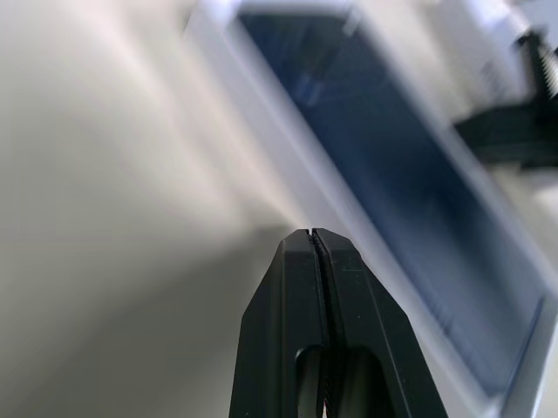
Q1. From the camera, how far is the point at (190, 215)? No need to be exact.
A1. Approximately 4 inches.

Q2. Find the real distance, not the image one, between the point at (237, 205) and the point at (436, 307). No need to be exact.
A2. Approximately 3 inches.

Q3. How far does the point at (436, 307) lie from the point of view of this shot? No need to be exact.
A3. Approximately 4 inches.

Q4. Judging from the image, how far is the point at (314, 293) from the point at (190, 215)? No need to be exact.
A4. Approximately 2 inches.

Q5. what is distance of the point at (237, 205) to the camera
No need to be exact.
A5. Approximately 4 inches.

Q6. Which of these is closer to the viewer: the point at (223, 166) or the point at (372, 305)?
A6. The point at (372, 305).

